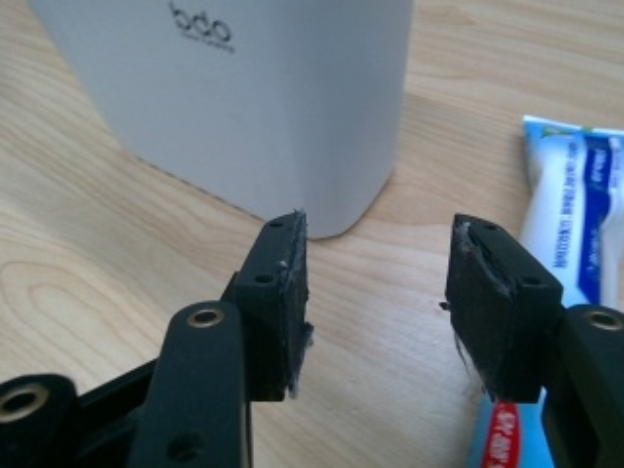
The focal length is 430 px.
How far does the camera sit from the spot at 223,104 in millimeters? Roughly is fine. Approximately 142 mm.
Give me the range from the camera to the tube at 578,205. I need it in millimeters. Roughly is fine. Approximately 145 mm.
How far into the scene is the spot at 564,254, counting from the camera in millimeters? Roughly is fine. Approximately 133 mm.
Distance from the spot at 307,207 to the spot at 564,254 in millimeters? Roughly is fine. Approximately 93 mm.
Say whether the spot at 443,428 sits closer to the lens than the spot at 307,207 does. Yes.
